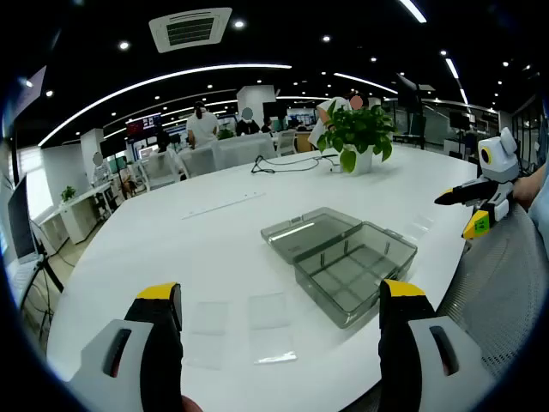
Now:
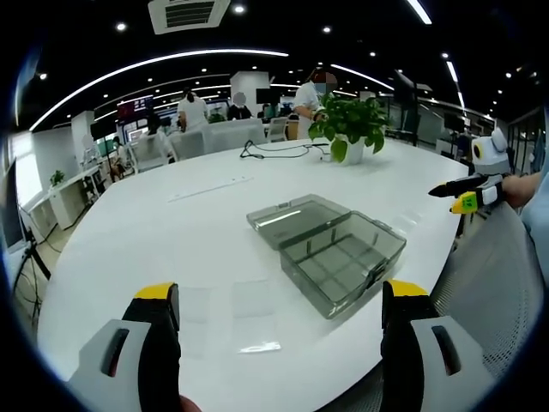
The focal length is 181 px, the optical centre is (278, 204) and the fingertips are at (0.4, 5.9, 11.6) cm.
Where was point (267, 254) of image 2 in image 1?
[281, 268]
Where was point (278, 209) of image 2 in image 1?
[291, 223]
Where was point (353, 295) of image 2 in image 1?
[367, 304]
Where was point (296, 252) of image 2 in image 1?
[310, 265]
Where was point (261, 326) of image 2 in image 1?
[277, 338]
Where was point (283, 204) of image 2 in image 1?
[296, 219]
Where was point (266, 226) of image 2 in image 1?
[279, 239]
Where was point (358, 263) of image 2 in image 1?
[370, 273]
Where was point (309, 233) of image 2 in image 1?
[322, 245]
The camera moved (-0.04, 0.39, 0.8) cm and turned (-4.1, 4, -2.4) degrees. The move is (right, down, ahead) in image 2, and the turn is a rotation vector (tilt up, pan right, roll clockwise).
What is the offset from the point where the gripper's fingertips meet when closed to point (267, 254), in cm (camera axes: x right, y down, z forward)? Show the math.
Same point in image 1: (281, 268)
Lens distortion: small
Corrected for the turn = (281, 268) rotated by (4.1, -4, 2.4) degrees = (266, 254)
Disparity in x = 266 - 267 = -1 px, too small to triangulate
Depth by eye ≈ 28.8 cm
Right of the camera ≈ -1.9 cm
Down from the camera ≈ 8.1 cm
From the fingertips = (right, down, depth) - fingertips = (-1.9, 8.1, 28.8) - (0.4, 5.9, 11.6) = (-2.3, 2.2, 17.2) cm
If I closed now, would that point be between the fingertips? no
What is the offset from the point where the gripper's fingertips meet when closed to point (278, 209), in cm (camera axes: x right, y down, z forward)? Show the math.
Same point in image 1: (291, 223)
Lens distortion: small
Corrected for the turn = (291, 223) rotated by (4.1, -4, 2.4) degrees = (278, 210)
Disparity in y = 210 - 209 = 1 px, too small to triangulate
Depth by eye ≈ 36.3 cm
Right of the camera = (x - centre x) * depth / focal length = (278 - 278) * 36.3 / 181 = 0.0 cm
Down from the camera = (y - centre y) * depth / focal length = (209 - 204) * 36.3 / 181 = 1.0 cm
From the fingertips = (right, down, depth) - fingertips = (0.0, 1.0, 36.3) - (0.4, 5.9, 11.6) = (-0.4, -4.9, 24.7) cm
If I closed now, would that point be between the fingertips? no
